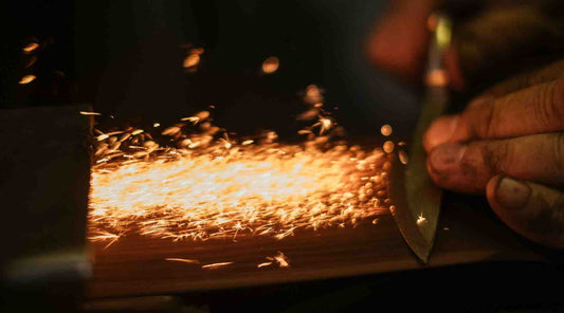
The camera is separated from the knife by 53.8 cm.
The estimated depth of pixel (155, 129) from the camera is 62.3 cm.
Between pixel (439, 269) and pixel (221, 77), the one lying at greater depth is pixel (221, 77).
Seen from the camera, pixel (316, 11) lies at a depth of 64.0 cm.
distance from pixel (155, 129) to the knife at pixel (413, 170) is roughly 21.1 cm
Straight-line distance, pixel (439, 269) to pixel (316, 11): 25.8 cm.
